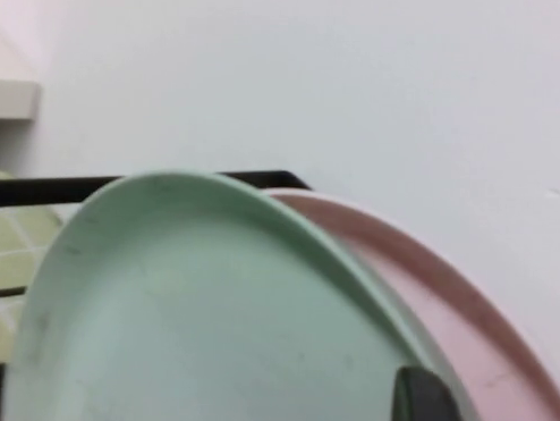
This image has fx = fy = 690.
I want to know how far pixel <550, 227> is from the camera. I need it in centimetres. around 26.6 cm
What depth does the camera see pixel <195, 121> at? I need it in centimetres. around 41.5 cm
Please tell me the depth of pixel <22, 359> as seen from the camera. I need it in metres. around 0.244 m
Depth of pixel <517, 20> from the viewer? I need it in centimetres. around 27.1 cm
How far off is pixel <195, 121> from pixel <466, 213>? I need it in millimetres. around 186 mm
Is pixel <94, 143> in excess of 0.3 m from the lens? yes
